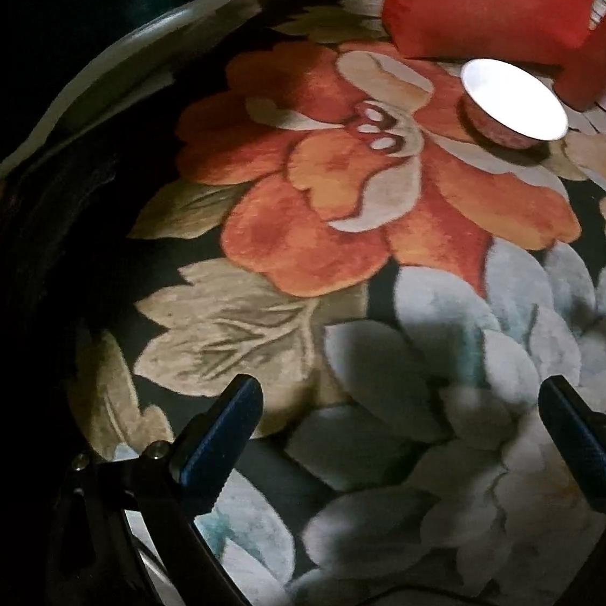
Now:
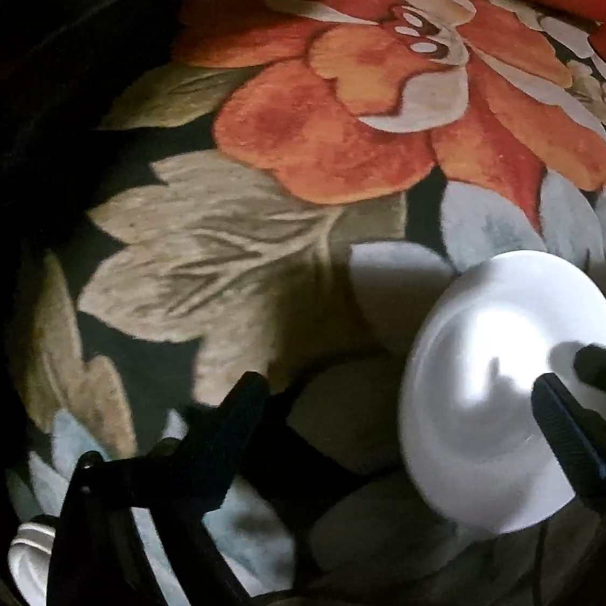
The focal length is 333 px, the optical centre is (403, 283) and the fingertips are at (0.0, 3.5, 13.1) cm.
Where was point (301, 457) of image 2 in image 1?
[296, 476]
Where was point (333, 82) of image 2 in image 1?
[307, 192]
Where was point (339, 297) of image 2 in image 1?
[319, 364]
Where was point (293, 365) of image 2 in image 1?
[289, 412]
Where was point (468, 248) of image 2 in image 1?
[418, 320]
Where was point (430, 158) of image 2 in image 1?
[385, 250]
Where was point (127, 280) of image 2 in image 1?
[170, 354]
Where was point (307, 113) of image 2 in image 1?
[289, 222]
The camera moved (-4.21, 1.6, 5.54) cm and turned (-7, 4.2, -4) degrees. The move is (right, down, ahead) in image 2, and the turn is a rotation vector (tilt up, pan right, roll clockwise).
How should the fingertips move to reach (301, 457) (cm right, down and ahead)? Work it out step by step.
In image 1: (296, 476)
Lens distortion: too large to triangulate
Depth ~ 12.8 cm
Right of the camera ~ -4.5 cm
Down from the camera ~ 7.7 cm
Offset = (right, down, depth) - fingertips = (-4.5, 7.7, 12.8) - (0.0, 3.5, 13.1) = (-4.5, 4.2, -0.3) cm
Between the fingers? no
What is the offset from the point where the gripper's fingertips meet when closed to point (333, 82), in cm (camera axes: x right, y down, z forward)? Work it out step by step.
In image 1: (307, 192)
Lens distortion: too large to triangulate
Depth ~ 16.6 cm
Right of the camera ~ -4.1 cm
Down from the camera ~ -11.8 cm
Offset = (right, down, depth) - fingertips = (-4.1, -11.8, 16.6) - (0.0, 3.5, 13.1) = (-4.1, -15.3, 3.5) cm
Between the fingers? no
